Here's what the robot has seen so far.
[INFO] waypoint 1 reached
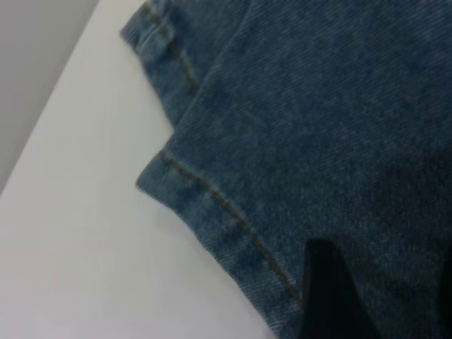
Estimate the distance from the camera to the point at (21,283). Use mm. Around 192 mm.
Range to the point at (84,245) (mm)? Around 178 mm.
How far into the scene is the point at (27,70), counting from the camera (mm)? Around 206 mm.
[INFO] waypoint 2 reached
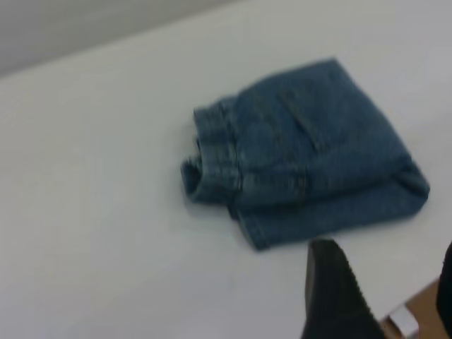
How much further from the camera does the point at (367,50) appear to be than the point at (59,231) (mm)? Around 223 mm.
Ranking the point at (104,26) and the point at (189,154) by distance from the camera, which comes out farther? The point at (104,26).
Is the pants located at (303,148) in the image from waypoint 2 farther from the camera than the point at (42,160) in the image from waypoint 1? Yes.
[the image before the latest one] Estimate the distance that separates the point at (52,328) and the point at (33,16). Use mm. Around 143 mm.
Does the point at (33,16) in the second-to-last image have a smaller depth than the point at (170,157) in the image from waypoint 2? Yes.
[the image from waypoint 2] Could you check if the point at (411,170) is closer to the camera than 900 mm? Yes.
